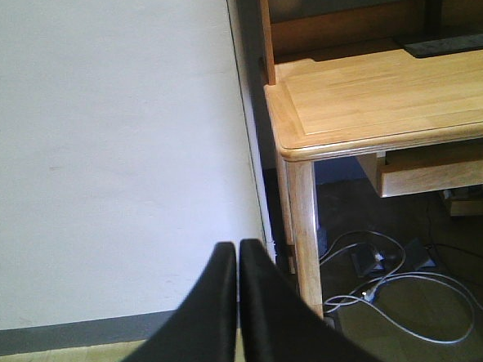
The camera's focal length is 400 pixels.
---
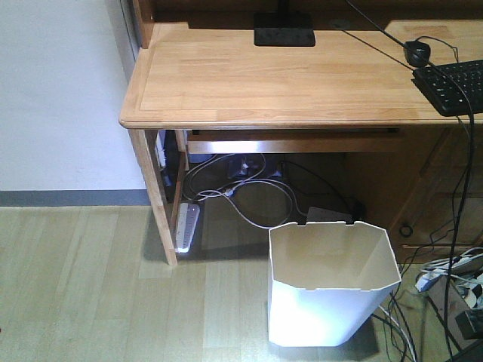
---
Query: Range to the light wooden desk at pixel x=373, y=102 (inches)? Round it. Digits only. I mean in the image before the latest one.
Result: 27
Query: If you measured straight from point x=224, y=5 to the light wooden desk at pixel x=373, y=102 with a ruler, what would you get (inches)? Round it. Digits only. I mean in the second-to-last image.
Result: 13
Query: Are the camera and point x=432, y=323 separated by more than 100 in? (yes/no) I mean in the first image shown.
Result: no
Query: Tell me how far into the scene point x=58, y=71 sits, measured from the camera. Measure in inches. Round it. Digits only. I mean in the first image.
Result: 32
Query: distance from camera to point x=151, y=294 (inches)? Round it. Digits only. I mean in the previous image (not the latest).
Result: 46
